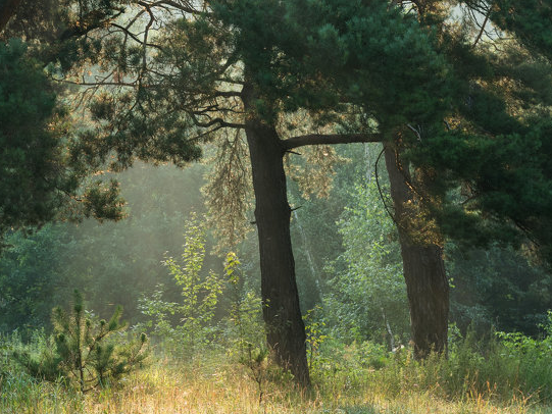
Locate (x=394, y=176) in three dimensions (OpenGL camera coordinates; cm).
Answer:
(250, 63, -2073)

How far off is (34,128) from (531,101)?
937 cm

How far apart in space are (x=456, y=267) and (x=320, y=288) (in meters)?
7.51

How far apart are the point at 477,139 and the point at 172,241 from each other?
40.2m

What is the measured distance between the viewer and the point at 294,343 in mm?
16923

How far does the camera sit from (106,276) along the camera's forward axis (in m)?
49.8

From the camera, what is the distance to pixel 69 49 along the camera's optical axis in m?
15.6

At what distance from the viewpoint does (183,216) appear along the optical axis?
5261 cm

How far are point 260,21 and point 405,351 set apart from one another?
8063 mm

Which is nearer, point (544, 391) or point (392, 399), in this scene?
point (392, 399)

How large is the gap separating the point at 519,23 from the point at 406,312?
1021 inches

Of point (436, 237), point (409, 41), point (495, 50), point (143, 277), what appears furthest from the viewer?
point (143, 277)

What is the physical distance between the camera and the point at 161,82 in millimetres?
16468

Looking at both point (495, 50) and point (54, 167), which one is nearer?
point (54, 167)

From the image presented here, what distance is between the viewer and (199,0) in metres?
17.4

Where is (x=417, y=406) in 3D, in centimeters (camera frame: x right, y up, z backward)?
(191, -270, -1306)

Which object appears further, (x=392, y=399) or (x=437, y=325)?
(x=437, y=325)

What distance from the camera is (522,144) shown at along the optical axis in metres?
14.1

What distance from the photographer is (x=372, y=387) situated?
50.8 ft

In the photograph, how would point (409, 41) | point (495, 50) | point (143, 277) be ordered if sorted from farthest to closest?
point (143, 277), point (495, 50), point (409, 41)

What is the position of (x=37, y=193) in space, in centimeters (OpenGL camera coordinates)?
(-357, 21, -1415)

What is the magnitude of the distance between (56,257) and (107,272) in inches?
138

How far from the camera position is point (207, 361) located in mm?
16738
